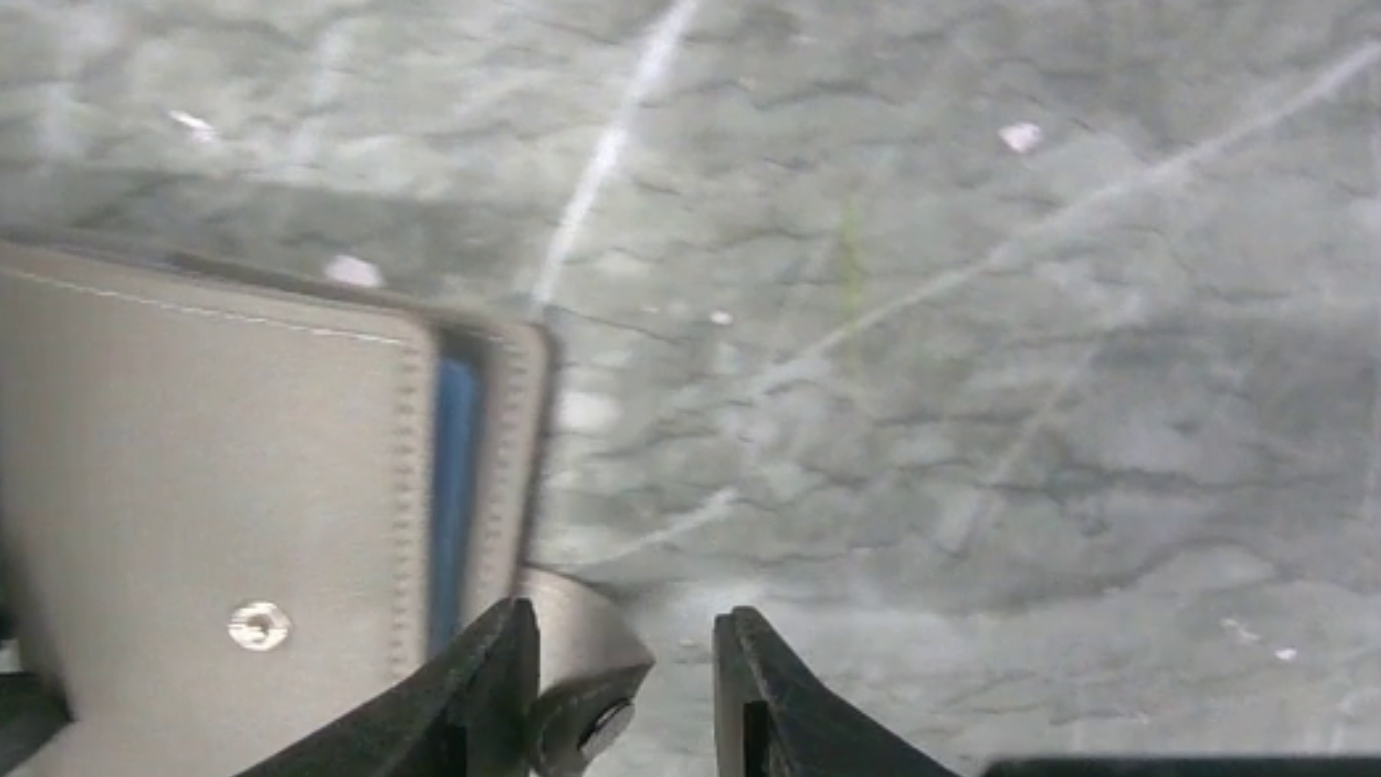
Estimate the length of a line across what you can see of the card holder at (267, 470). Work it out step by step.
Physical size ≈ 8.2 cm
Edges: (3, 534), (530, 487)
Size in pixels = √((530 − 3)² + (534 − 487)²) = 529 px
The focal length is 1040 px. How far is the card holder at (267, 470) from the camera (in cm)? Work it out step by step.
Depth = focal length × physical size ÷ size in pixels = 1040 × 8.2 ÷ 529 = 16.1 cm
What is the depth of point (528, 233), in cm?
15.1
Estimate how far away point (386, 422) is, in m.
0.145
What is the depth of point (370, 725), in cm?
9.7
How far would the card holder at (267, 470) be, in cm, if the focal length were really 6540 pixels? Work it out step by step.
Depth = focal length × physical size ÷ size in pixels = 6540 × 8.2 ÷ 529 = 101.4 cm
